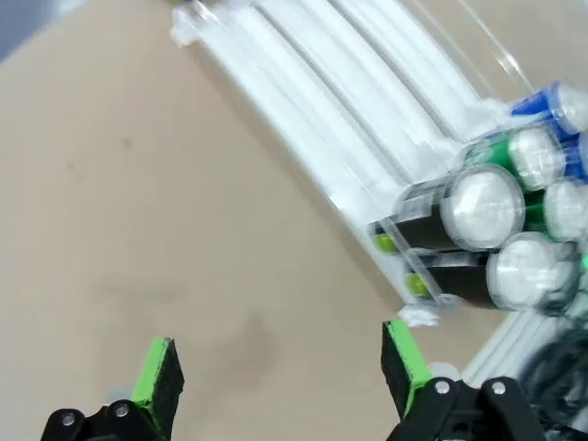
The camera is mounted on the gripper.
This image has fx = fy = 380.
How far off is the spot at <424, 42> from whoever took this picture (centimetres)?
The camera is 38.8 centimetres from the spot at <424, 42>.

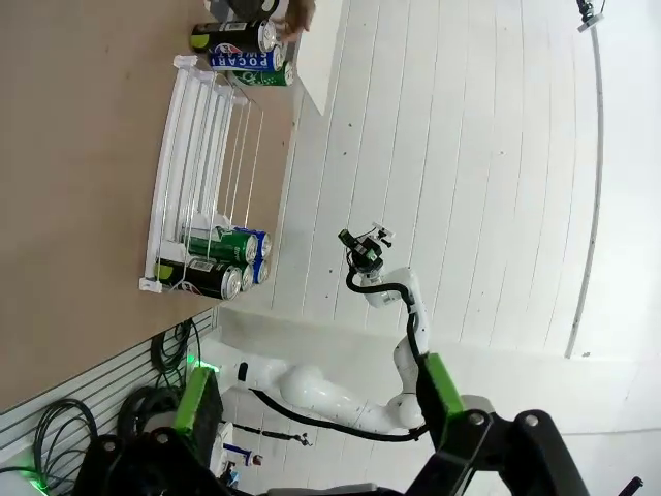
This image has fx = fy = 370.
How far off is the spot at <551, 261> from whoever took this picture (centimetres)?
The camera is 202.0 centimetres from the spot at <551, 261>.

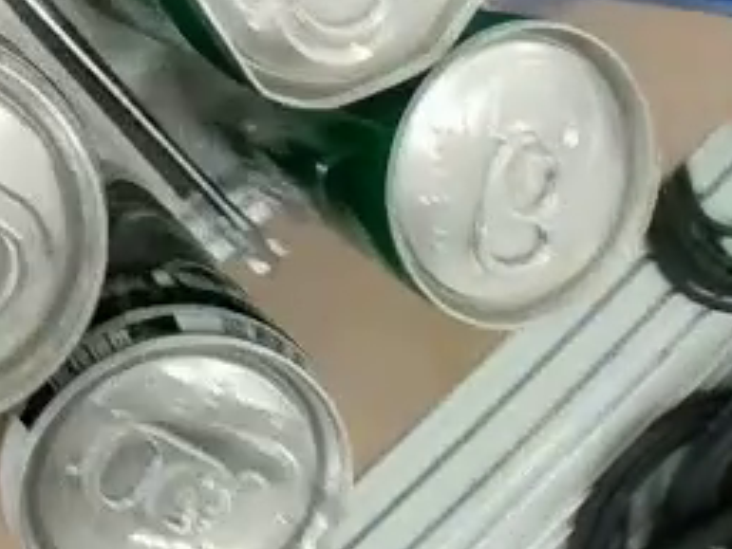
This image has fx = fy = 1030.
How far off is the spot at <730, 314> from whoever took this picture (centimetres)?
The camera is 58.2 centimetres from the spot at <730, 314>.

